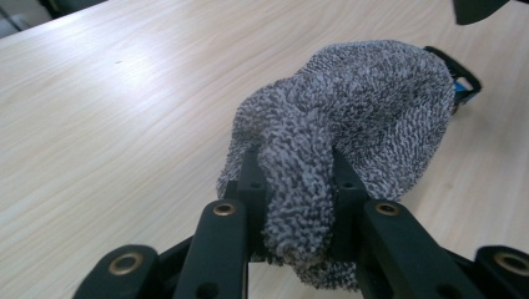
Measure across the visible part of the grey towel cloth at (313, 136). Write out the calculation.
True span ≈ 8.3 cm
Edge pixels: (248, 98), (405, 190)
Span in pixels = √((405 − 248)² + (190 − 98)²) = 182 px
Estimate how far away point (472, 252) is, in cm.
17.8
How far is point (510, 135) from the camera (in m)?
0.24
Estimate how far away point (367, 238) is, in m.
0.07
